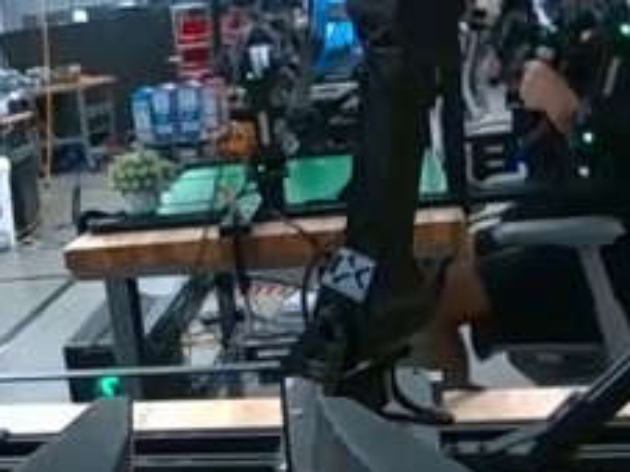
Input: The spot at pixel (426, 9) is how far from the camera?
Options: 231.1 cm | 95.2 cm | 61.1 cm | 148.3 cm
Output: 61.1 cm
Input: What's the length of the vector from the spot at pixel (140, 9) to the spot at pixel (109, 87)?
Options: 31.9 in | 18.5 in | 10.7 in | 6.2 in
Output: 18.5 in
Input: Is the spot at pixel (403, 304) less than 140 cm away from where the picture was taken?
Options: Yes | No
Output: Yes
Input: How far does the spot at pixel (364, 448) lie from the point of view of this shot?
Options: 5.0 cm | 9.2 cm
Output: 9.2 cm
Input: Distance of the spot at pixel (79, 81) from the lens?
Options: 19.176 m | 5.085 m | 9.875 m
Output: 5.085 m
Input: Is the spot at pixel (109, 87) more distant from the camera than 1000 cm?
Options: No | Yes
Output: No
